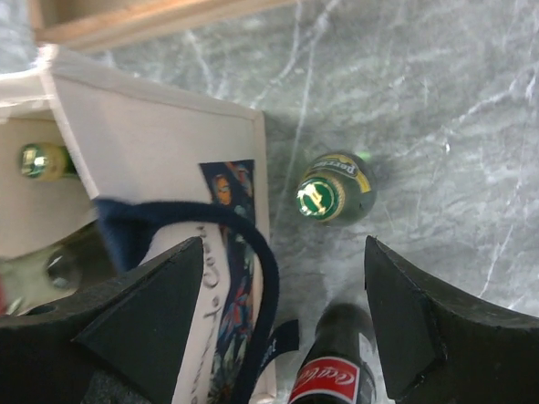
The along-axis distance from the fingertips to the canvas bag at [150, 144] works out to 7 cm.
To line up with the green bottle at [45, 162], the gripper must shift left.
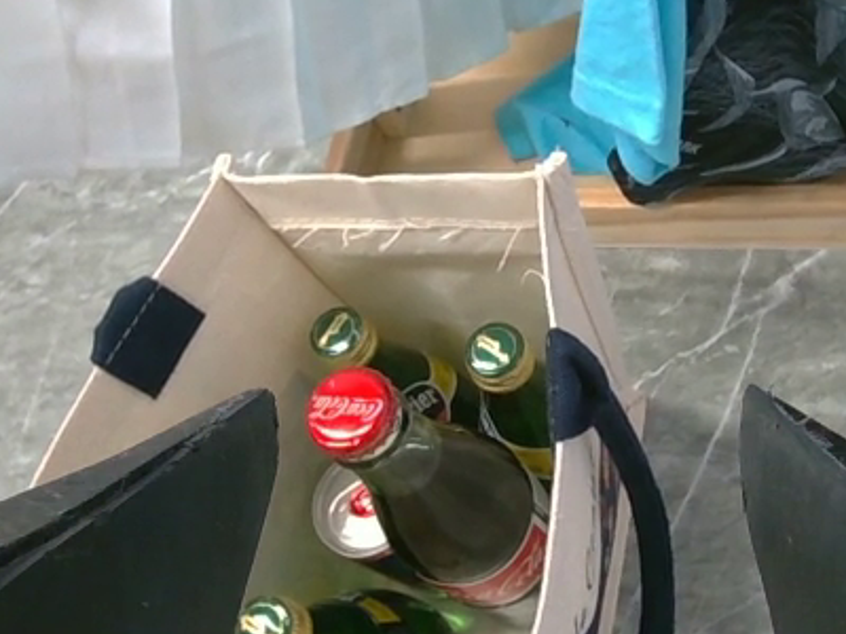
The along-axis distance from the fingertips to the bag at [438, 256] works out to 16 cm.
To line up with the navy strap at [584, 404], the gripper must shift right.
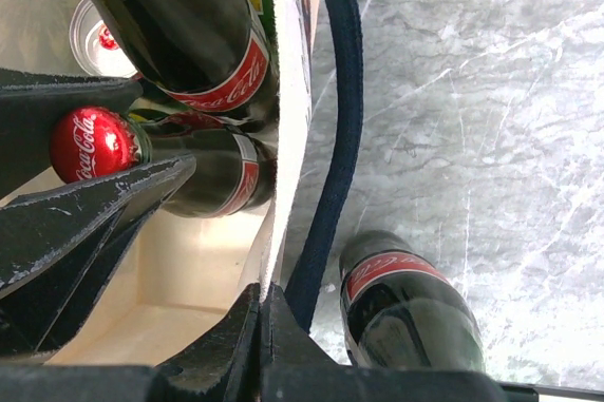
The along-axis distance from the fingertips to the can at [97, 54] works out to 16 cm.
To line up with the can at [97, 54], the gripper must shift left.
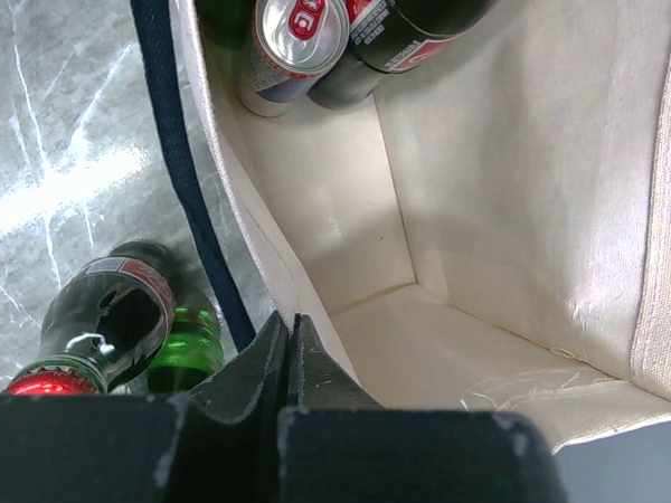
The along-axis distance from the fingertips to the canvas bag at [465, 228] works out to 15 cm.
To line up with the red cap at [40, 382], the gripper must shift left.
